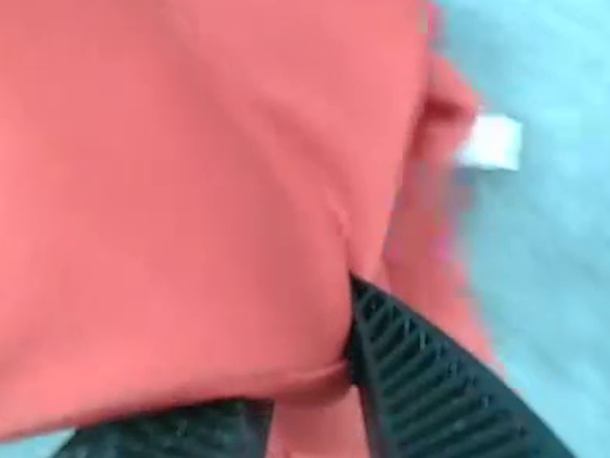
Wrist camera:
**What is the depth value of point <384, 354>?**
Its depth is about 4.5 in.

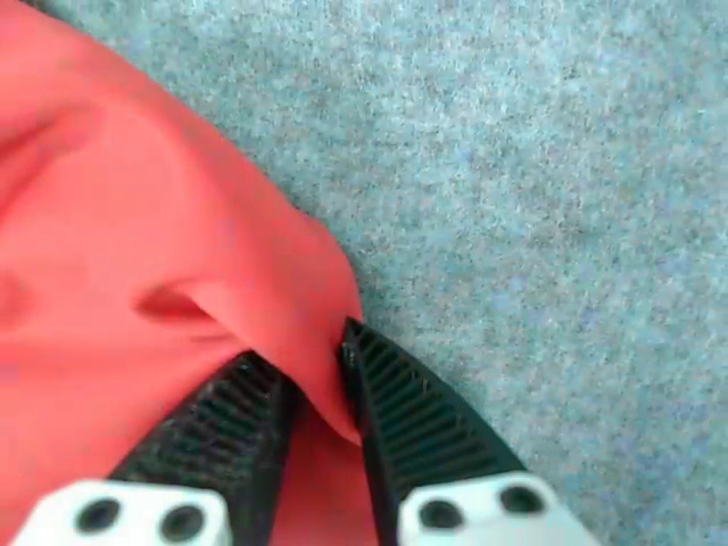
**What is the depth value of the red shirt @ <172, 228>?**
Its depth is about 4.7 in.

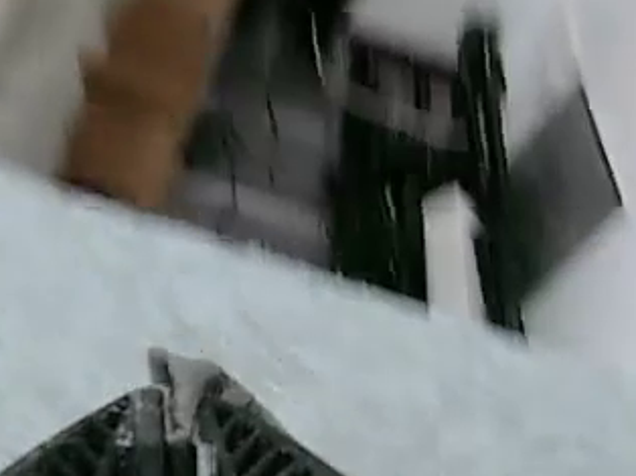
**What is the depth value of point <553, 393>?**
Its depth is about 22.5 in.

